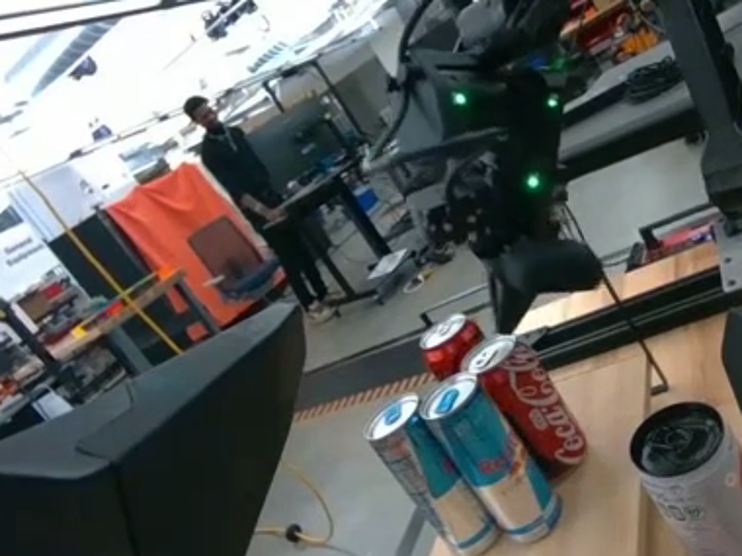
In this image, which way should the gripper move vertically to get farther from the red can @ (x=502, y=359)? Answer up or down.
up
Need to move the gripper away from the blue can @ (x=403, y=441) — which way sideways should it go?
right
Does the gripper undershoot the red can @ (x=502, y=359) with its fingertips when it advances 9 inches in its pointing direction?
Yes
